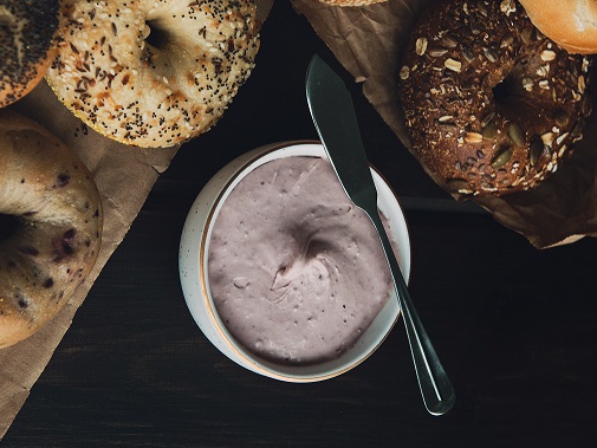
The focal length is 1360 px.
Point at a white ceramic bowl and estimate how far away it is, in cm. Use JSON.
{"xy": [200, 264], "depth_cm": 52.0}
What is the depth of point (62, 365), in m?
0.561
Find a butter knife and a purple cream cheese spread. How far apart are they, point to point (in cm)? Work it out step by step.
Butter knife: at (367, 197), depth ≈ 53.6 cm
Purple cream cheese spread: at (294, 263), depth ≈ 53.2 cm
Gap across the image ≈ 3.8 cm
Depth gap = 53.6 − 53.2 = 0.4 cm
Total distance = √(gap across the image² + depth gap²) = √(3.8² + 0.4²) = 3.8 cm
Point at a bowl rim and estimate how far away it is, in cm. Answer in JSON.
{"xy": [206, 284], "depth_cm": 51.9}
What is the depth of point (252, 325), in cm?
53.3
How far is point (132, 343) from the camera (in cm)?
57.0
